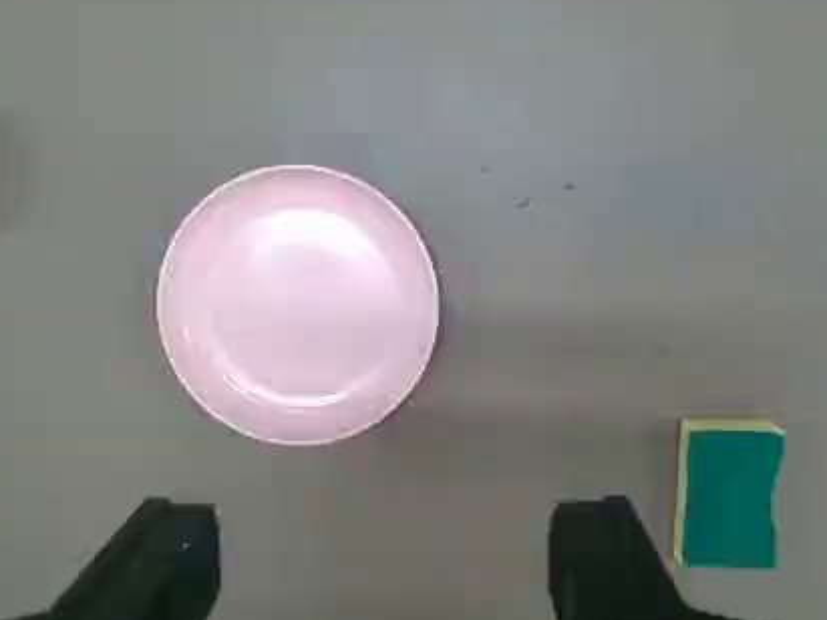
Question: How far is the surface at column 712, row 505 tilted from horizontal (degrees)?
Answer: 3°

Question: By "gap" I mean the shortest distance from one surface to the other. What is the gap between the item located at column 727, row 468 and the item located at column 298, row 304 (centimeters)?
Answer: 18 cm

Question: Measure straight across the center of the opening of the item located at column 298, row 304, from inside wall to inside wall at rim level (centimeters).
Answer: 19 cm

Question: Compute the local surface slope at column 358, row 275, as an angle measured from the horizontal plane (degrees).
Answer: 2°

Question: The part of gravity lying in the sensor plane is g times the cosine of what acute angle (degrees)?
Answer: 81°

